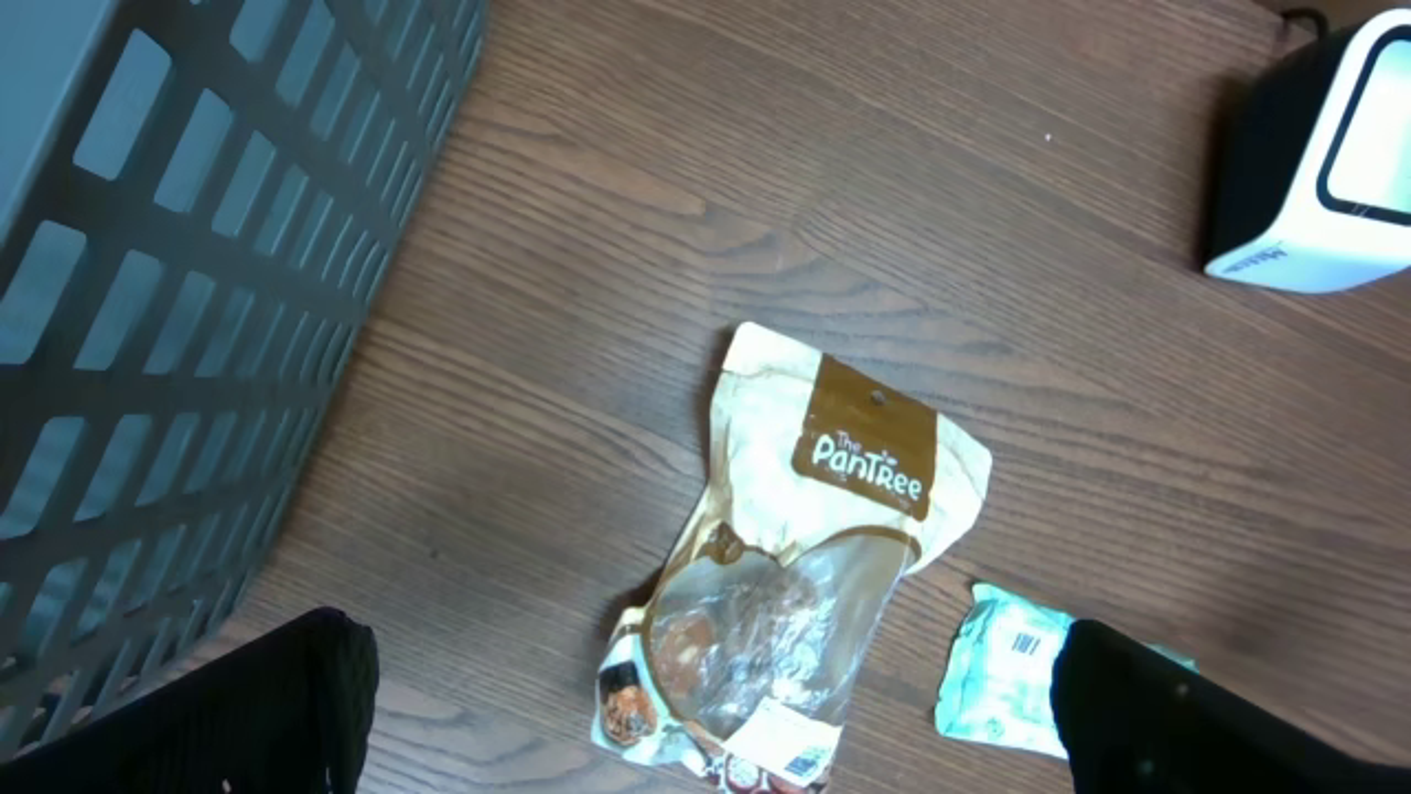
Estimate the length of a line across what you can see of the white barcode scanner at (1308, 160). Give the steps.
Actual span ≈ 13.2 cm
Edge pixels: (1308, 45), (1308, 292)
Apparent span = 292 - 45 = 247 px
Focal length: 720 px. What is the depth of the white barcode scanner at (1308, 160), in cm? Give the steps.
Distance from the camera = focal length * actual span / apparent span = 720 * 13.2 / 247 = 38.5 cm
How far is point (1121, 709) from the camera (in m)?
0.081
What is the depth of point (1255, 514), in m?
0.415
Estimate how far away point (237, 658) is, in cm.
7.5
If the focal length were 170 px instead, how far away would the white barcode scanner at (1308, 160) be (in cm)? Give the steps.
Distance from the camera = focal length * actual span / apparent span = 170 * 13.2 / 247 = 9.1 cm
